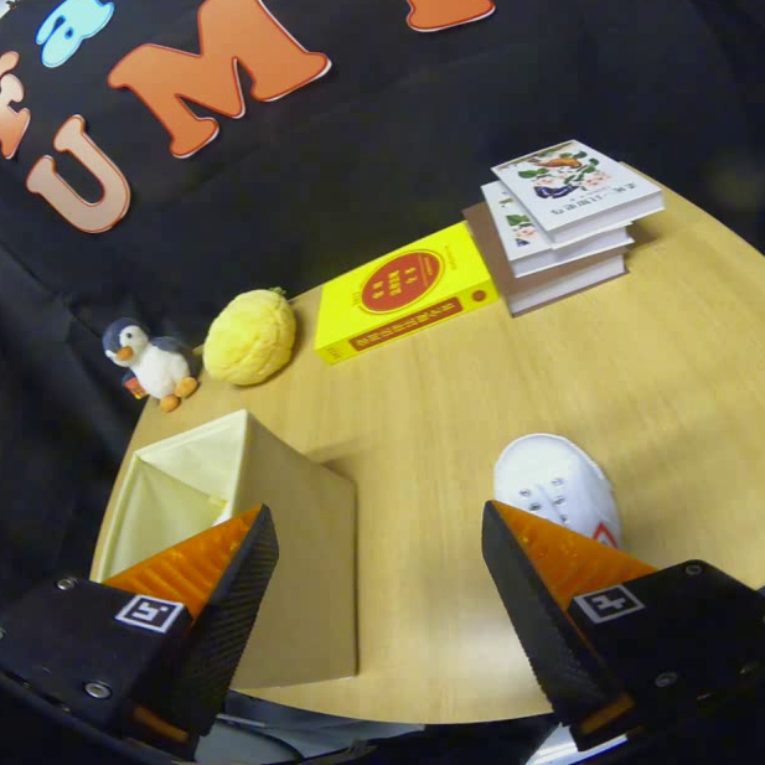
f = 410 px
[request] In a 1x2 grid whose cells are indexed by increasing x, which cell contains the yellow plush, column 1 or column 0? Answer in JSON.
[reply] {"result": "column 0"}
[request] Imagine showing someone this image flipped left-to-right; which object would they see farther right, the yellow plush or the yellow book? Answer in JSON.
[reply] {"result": "the yellow plush"}
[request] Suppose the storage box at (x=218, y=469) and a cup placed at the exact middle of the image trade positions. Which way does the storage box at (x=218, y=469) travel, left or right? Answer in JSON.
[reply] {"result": "right"}
